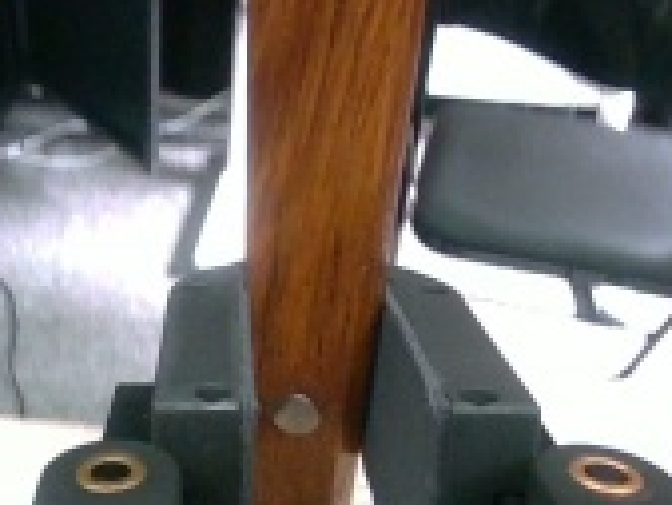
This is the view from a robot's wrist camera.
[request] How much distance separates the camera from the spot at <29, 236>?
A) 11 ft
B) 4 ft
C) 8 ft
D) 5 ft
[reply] D) 5 ft
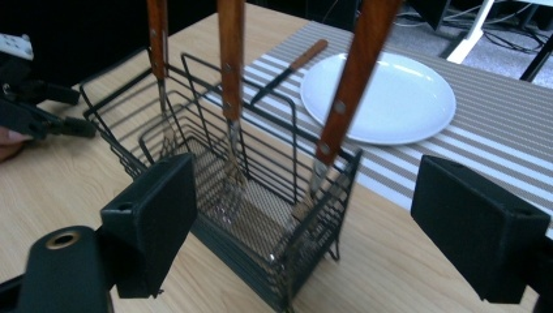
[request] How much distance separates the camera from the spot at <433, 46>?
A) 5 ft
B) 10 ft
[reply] A) 5 ft
